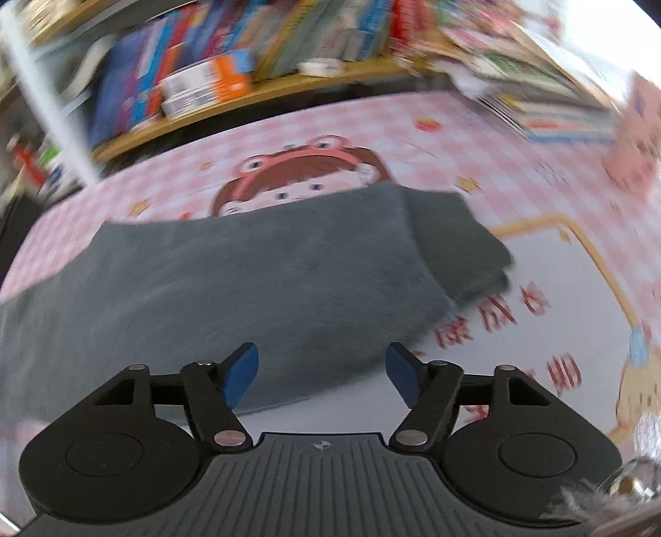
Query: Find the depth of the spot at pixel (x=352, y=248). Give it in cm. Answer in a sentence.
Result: The z-distance from the camera to the spot at pixel (x=352, y=248) is 22.9 cm.
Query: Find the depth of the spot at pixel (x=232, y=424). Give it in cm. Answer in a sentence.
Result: The z-distance from the camera to the spot at pixel (x=232, y=424) is 6.2 cm.
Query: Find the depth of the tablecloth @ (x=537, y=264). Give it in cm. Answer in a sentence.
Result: The z-distance from the camera to the tablecloth @ (x=537, y=264) is 21.4 cm.
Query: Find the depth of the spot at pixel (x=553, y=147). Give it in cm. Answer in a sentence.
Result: The z-distance from the camera to the spot at pixel (x=553, y=147) is 31.1 cm.
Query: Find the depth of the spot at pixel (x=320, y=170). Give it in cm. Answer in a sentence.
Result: The z-distance from the camera to the spot at pixel (x=320, y=170) is 33.3 cm.
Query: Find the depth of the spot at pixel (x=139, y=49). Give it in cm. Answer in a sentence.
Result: The z-distance from the camera to the spot at pixel (x=139, y=49) is 36.8 cm.
